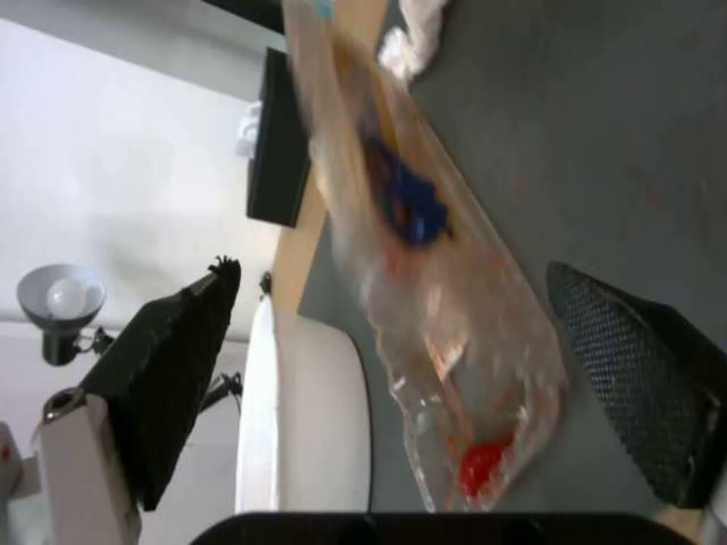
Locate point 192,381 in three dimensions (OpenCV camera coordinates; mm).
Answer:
(-45, 22, 96)

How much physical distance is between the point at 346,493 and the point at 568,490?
7.18 inches

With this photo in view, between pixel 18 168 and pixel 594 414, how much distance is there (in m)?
0.89

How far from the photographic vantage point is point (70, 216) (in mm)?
727

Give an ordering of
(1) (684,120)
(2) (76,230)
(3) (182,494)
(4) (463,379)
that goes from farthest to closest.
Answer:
(3) (182,494) > (2) (76,230) > (4) (463,379) > (1) (684,120)

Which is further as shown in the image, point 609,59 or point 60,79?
point 60,79

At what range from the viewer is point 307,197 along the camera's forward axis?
65.5cm

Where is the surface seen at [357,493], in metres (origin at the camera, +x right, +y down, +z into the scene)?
(-0.006, 0.140, 0.304)

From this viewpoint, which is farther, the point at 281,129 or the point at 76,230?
the point at 76,230

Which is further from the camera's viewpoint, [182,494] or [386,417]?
[182,494]

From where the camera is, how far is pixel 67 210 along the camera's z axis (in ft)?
2.36

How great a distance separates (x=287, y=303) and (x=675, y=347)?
0.68 metres

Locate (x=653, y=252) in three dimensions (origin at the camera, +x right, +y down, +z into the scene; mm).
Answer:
(109, -5, 139)

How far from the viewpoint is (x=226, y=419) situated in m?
1.17

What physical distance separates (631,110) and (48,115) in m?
0.81

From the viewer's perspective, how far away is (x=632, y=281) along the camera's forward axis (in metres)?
0.14

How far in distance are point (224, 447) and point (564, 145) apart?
1313 millimetres

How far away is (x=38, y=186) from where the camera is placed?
68.2 cm

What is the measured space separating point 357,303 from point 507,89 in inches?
9.00

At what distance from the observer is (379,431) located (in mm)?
323

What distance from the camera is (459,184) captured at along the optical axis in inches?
9.57

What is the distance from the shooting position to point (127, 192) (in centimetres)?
73.0

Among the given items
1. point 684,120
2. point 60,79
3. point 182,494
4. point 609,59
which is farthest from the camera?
point 182,494
